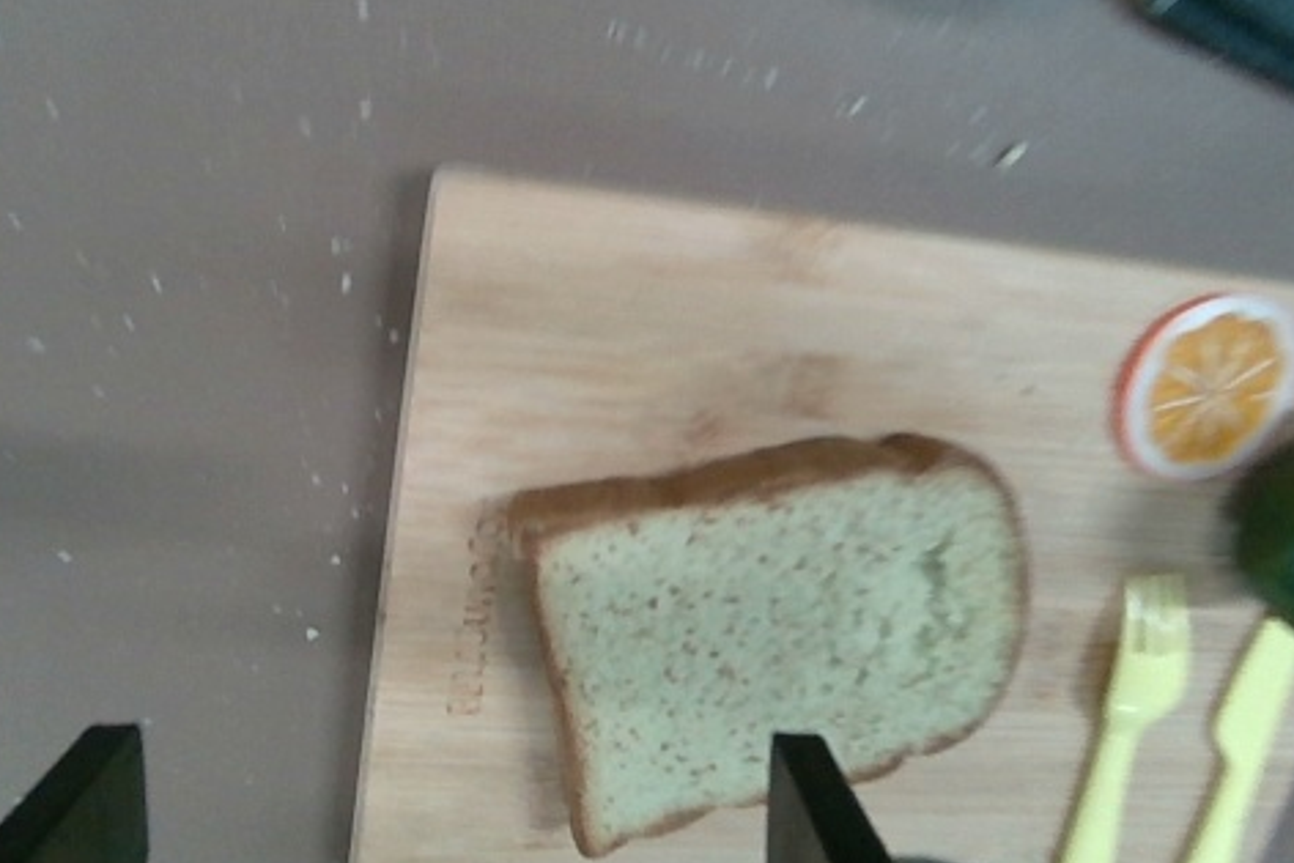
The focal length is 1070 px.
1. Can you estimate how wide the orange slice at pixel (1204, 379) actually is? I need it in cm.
6.0
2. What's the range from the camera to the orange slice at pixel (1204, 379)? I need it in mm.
305
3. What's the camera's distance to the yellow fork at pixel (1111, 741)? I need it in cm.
34.5
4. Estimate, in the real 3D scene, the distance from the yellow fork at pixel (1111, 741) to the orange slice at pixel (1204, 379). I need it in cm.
12.6
